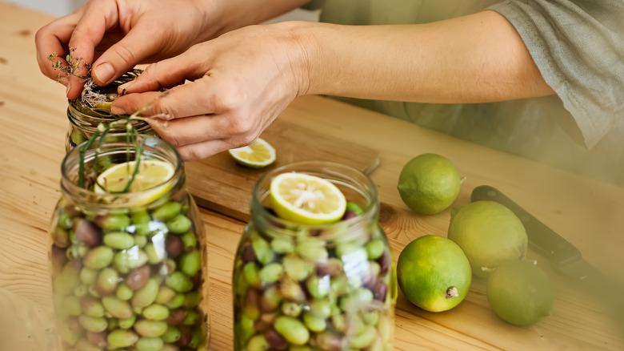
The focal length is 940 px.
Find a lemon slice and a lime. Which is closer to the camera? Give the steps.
Lemon slice: pixel (142, 182), depth ≈ 60.3 cm
Lime: pixel (487, 235), depth ≈ 72.2 cm
Compare the depths: 60.3 < 72.2
Closer to the camera: lemon slice
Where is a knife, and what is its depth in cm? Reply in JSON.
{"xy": [552, 244], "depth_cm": 75.5}
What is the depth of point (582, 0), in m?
0.763
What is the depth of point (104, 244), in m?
0.582
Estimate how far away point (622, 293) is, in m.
0.720
